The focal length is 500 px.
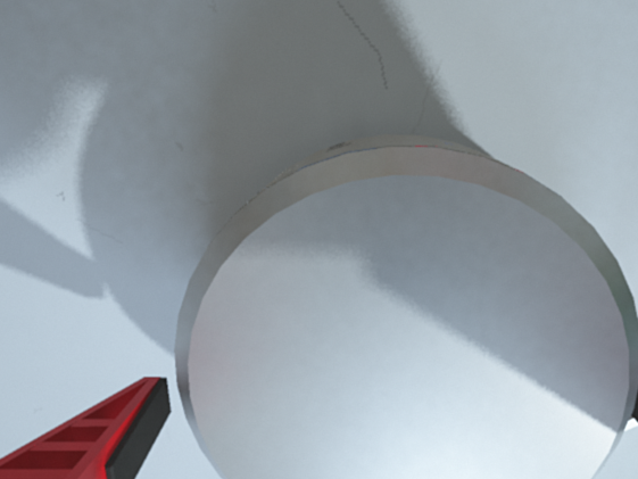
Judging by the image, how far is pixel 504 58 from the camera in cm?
10.3

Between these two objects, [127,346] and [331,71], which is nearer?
[331,71]

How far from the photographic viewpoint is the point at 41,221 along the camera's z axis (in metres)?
0.123

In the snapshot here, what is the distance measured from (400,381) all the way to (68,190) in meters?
0.089

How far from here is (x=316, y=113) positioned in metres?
0.110

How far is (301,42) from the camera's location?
0.106 meters

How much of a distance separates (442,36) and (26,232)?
0.108 meters

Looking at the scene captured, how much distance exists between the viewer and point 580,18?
0.100 metres

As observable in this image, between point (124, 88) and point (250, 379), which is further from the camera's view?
point (124, 88)

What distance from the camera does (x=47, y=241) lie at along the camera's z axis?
4.88 inches

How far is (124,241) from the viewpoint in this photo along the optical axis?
12.2 centimetres

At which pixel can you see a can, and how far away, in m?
(407,337), 0.084 m

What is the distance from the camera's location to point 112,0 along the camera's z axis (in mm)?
107

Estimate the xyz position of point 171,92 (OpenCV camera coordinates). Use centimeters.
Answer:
(-3.3, -3.3, 11.1)

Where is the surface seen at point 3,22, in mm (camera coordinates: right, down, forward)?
(-69, -48, 110)

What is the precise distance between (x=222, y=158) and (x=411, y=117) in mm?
44

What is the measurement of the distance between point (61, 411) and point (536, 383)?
12.2 centimetres
